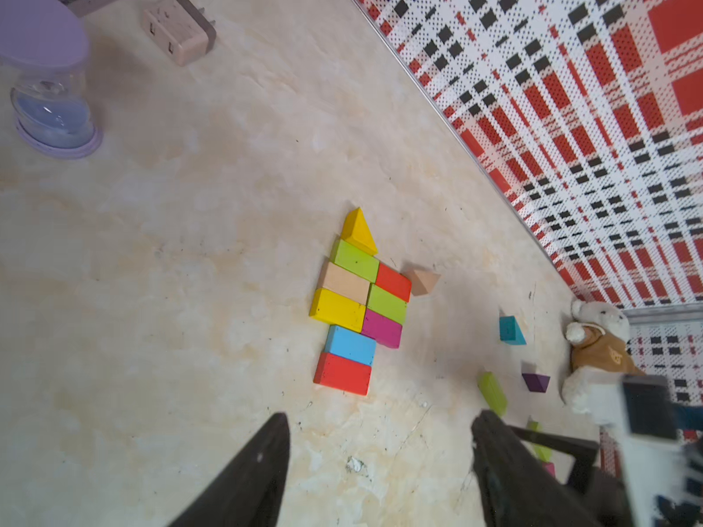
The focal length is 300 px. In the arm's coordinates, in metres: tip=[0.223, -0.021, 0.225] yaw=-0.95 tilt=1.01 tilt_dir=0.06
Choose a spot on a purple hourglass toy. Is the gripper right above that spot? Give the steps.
Purple hourglass toy: pixel (46, 90)
Where the gripper would land: (219, 393)
Offset right in the image ≈ -0.132 m
Offset up in the image ≈ 0.158 m
Image right, in the arm's axes = (cos(yaw), sin(yaw)) = (cos(-0.95), sin(-0.95)) = (0.582, -0.813)
Image up, in the arm's axes = (-sin(yaw), cos(yaw)) = (0.813, 0.582)
Move = offset right × image right + offset up × image up = -0.132 × (0.582, -0.813) + 0.158 × (0.813, 0.582) = (0.052, 0.199) m
Target = tip + move = (0.223, -0.021) + (0.052, 0.199) = (0.275, 0.178) m
Distance to move = √(0.052² + 0.199²) = 0.206 m
Lined up (within 0.02 m)? 0.206 ≥ 0.02, so no
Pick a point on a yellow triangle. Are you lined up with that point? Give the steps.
Yellow triangle: pixel (357, 229)
Where the gripper would land: (219, 393)
Offset right in the image ≈ 0.114 m
Offset up in the image ≈ 0.162 m
Image right, in the arm's axes = (cos(yaw), sin(yaw)) = (cos(-0.95), sin(-0.95)) = (0.582, -0.813)
Image up, in the arm's axes = (-sin(yaw), cos(yaw)) = (0.813, 0.582)
Move = offset right × image right + offset up × image up = 0.114 × (0.582, -0.813) + 0.162 × (0.813, 0.582) = (0.198, 0.002) m
Target = tip + move = (0.223, -0.021) + (0.198, 0.002) = (0.421, -0.019) m
Distance to move = √(0.198² + 0.002²) = 0.198 m
Lined up (within 0.02 m)? 0.198 ≥ 0.02, so no
